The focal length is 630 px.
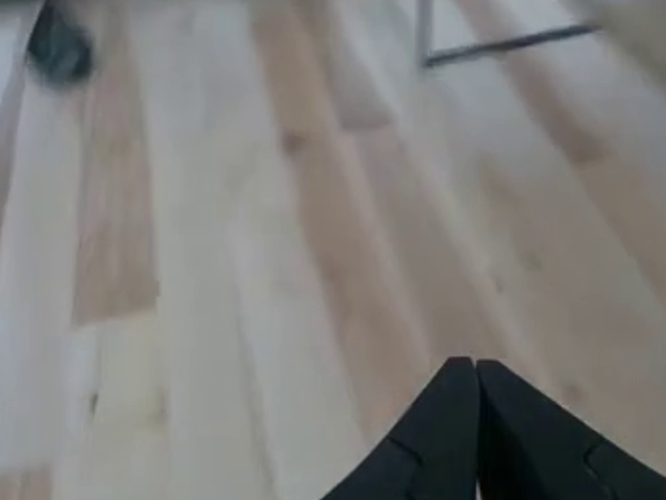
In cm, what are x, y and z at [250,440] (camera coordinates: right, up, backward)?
(-3.7, -8.8, -29.2)

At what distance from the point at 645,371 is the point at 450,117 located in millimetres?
228

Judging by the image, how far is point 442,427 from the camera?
0.076 meters

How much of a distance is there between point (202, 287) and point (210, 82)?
0.208 m

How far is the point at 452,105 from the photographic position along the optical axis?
451mm

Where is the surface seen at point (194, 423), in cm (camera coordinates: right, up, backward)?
(-6.4, -8.2, -30.3)

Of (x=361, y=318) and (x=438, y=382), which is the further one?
(x=361, y=318)

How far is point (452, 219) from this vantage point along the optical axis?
14.70 inches

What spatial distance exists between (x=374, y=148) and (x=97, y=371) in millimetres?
218

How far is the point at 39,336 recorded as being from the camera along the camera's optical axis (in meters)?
0.351

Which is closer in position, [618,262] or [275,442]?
[275,442]

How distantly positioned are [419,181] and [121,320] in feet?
0.633

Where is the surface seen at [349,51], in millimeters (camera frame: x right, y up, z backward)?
(15, 160, -516)

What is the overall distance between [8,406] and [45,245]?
11.1cm

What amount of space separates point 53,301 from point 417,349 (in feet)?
0.671

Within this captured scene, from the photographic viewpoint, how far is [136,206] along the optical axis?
0.414m

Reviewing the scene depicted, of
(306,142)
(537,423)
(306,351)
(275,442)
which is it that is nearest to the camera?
(537,423)

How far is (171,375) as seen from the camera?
0.324 metres

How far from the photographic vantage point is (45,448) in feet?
0.997

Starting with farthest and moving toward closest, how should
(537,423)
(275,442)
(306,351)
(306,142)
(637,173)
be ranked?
1. (306,142)
2. (637,173)
3. (306,351)
4. (275,442)
5. (537,423)

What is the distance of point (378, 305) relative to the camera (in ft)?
1.104

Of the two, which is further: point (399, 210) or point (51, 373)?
point (399, 210)

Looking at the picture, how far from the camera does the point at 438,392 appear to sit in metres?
0.089
